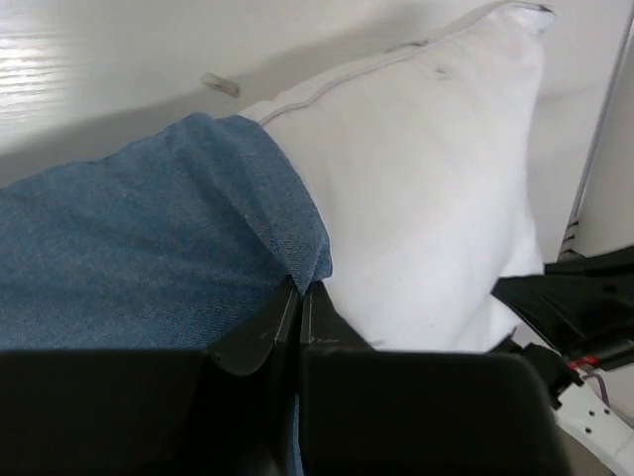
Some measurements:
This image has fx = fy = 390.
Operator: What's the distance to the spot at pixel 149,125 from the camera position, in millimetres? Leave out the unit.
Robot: 278
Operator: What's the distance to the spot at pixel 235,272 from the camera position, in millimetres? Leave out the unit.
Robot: 148
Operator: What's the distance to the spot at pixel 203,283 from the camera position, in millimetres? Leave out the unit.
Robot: 147
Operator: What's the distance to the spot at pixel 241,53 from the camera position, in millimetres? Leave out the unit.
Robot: 288
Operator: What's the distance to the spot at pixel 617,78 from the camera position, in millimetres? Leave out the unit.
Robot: 550
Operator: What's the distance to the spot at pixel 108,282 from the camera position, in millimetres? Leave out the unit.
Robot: 145
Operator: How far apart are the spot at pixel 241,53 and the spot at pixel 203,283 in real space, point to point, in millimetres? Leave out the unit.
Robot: 211
